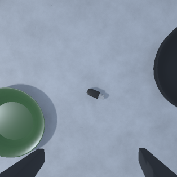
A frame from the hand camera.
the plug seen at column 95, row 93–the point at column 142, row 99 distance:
12.8 cm
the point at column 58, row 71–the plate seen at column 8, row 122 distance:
19.2 cm
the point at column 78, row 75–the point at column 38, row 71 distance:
10.4 cm
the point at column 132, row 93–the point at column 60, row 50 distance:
21.8 cm
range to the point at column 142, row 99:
35.4 cm
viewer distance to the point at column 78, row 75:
36.6 cm
